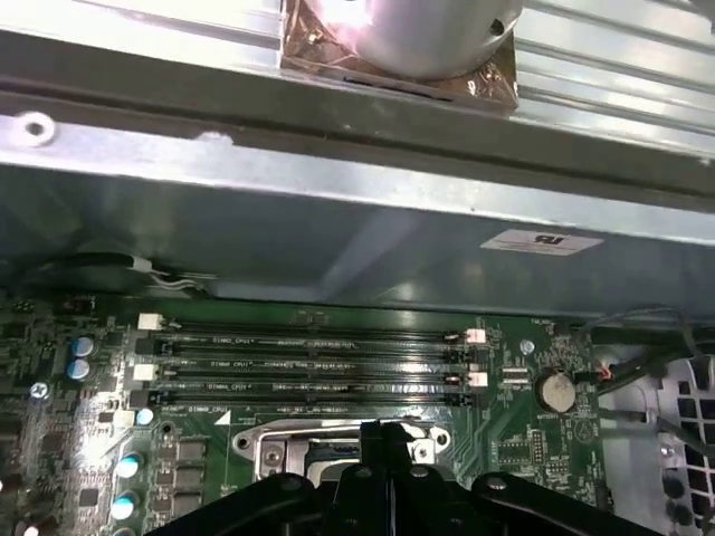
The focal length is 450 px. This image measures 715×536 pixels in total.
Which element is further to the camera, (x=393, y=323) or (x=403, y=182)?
(x=393, y=323)

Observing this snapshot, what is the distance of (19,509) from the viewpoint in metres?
0.168

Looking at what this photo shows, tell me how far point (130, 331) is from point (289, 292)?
2.82 inches

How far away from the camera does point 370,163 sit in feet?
0.231

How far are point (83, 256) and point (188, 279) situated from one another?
0.148ft

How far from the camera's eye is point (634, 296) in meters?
0.193

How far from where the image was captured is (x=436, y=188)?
7.3 cm

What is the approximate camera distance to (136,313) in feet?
0.638

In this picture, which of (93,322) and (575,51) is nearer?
(93,322)

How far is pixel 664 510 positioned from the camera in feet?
0.834

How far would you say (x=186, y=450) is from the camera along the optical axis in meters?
0.184

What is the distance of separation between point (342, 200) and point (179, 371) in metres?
0.151

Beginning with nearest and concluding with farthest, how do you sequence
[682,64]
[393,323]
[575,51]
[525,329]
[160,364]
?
1. [160,364]
2. [393,323]
3. [525,329]
4. [575,51]
5. [682,64]

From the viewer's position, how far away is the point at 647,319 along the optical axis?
0.248 meters

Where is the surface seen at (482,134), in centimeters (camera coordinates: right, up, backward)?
(2.2, 2.4, -7.6)

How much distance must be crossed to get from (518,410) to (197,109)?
0.220m

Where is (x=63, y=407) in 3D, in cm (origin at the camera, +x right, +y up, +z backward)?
(-11.9, -5.5, -17.9)

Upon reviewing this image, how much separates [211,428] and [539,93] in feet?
0.981

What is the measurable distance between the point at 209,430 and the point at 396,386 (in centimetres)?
8.7

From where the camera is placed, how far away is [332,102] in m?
0.070

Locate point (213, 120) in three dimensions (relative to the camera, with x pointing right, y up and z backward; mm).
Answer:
(-21, 23, -65)

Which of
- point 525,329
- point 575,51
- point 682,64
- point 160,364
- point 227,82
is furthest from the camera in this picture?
point 682,64

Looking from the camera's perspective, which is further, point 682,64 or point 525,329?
point 682,64
